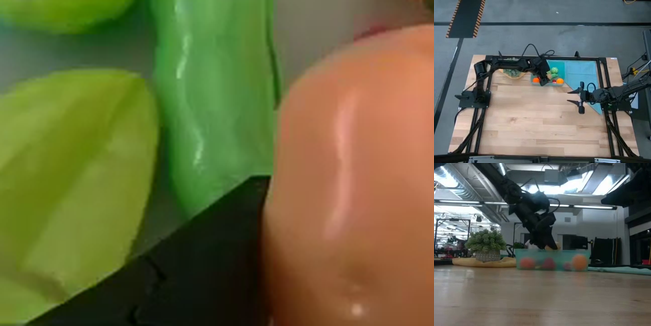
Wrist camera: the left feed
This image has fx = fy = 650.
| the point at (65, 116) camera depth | 138 mm. |
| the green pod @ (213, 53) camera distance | 146 mm. |
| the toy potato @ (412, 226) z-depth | 75 mm. |
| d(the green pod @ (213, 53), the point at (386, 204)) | 79 mm. |
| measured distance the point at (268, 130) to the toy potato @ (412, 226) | 71 mm. |
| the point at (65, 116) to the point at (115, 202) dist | 20 mm. |
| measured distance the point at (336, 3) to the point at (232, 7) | 46 mm. |
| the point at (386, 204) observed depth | 76 mm. |
